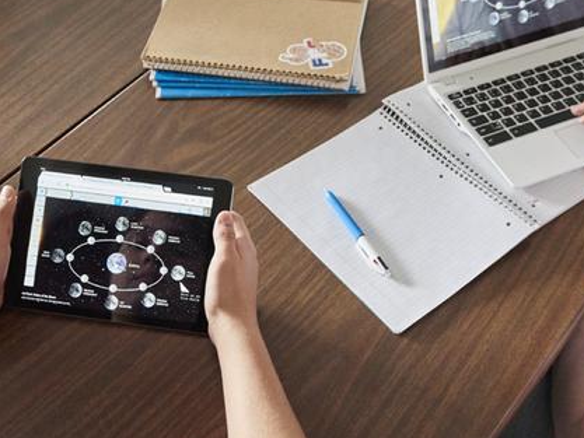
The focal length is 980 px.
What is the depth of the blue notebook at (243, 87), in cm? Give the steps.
Opposite edges: (152, 84), (365, 84)
True size across the line of sight ≈ 29.1 cm
Size in pixels = 365 − 152 = 213 px
Distance from the camera = focal length × true size / size in pixels = 980 × 29.1 / 213 = 133.9 cm
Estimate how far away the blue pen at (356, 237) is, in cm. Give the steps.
Opposite edges: (326, 189), (385, 276)
True size across the line of sight ≈ 12.2 cm
Size in pixels = √((385 − 326)² + (276 − 189)²) = 105 px
Distance from the camera = focal length × true size / size in pixels = 980 × 12.2 / 105 = 113.9 cm
